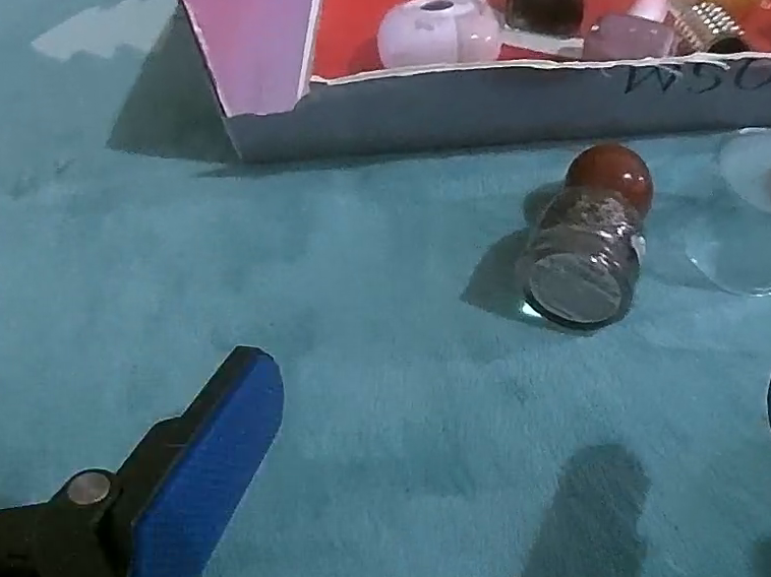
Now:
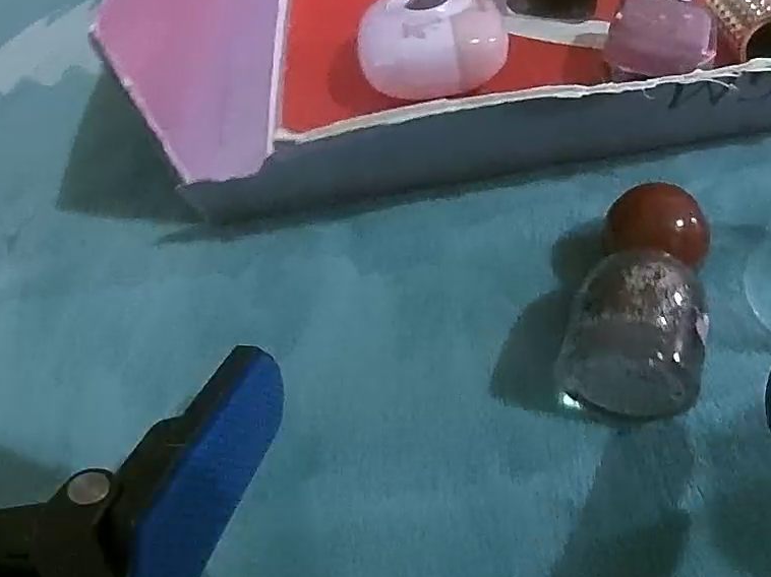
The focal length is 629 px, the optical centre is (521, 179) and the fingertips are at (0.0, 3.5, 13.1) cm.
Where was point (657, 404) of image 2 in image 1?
[598, 306]
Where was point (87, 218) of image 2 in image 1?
[134, 156]
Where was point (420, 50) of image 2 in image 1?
[428, 39]
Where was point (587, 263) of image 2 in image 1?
[547, 202]
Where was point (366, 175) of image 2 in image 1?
[377, 128]
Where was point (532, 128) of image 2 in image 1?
[512, 100]
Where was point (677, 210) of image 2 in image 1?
[627, 167]
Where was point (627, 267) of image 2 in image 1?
[578, 195]
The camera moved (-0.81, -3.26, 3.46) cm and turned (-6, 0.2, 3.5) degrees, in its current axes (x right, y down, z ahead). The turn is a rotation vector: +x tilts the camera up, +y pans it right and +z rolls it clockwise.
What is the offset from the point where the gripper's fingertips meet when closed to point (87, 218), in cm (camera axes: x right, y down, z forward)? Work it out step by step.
Same point in image 1: (134, 156)
Lens distortion: too large to triangulate
Depth by eye ≈ 16.3 cm
Right of the camera ≈ -13.6 cm
Down from the camera ≈ 1.2 cm
From the fingertips = (right, down, depth) - fingertips = (-13.6, 1.2, 16.3) - (0.0, 3.5, 13.1) = (-13.6, -2.3, 3.2) cm
Between the fingers? no
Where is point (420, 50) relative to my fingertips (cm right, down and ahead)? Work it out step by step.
Same point in image 1: (428, 39)
Lens distortion: small
With the camera's turn undone = (428, 39) rotated by (6, -0.2, -3.5) degrees = (412, -26)
Parallax in y = -26 - 50 = -76 px
Pixels from centre = -26 - 179 = -205 px
Depth = (focal length · move down - pixels from centre · move ahead) / parallax = (629 · (-3.26) - (-205) · 3.46) / (-76) = (-2050.54 - (-709.3)) / (-76) = -1341.24 / (-76) = 17.6 cm
Right of the camera = (x - centre x) · depth / focal length = (420 - 521) · 17.6 / 629 = -2.8 cm
Down from the camera = (y - centre y) · depth / focal length = (50 - 179) · 17.6 / 629 = -3.6 cm
From the fingertips = (right, down, depth) - fingertips = (-2.8, -3.6, 17.6) - (0.0, 3.5, 13.1) = (-2.8, -7.1, 4.5) cm
Between the fingers? no
